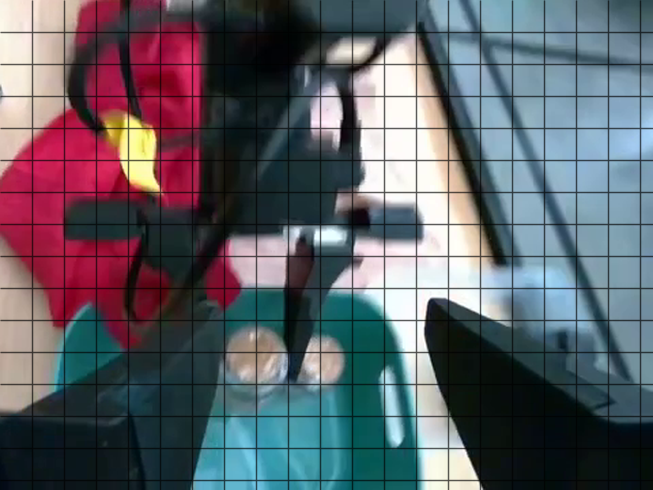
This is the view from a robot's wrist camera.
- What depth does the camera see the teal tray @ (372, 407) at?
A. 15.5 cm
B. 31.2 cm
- B. 31.2 cm
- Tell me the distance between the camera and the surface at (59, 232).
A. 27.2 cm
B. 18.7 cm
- A. 27.2 cm
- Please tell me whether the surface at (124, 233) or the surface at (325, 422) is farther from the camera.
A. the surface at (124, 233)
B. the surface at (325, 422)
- B. the surface at (325, 422)
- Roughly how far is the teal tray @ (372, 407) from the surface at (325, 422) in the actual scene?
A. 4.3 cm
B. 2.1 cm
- A. 4.3 cm
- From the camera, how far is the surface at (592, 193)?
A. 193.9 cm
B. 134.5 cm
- A. 193.9 cm
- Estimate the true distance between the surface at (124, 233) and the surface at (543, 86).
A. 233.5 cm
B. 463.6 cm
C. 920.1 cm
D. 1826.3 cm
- A. 233.5 cm
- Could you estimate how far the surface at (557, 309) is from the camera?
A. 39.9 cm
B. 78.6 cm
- A. 39.9 cm
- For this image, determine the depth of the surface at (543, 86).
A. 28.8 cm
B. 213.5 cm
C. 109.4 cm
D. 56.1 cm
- B. 213.5 cm
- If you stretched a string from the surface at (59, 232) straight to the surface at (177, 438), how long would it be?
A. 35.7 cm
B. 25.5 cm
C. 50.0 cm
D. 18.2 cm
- B. 25.5 cm
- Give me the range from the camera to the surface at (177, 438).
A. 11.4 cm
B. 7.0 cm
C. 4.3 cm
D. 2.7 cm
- B. 7.0 cm
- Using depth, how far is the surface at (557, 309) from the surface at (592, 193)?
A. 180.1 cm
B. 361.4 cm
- A. 180.1 cm
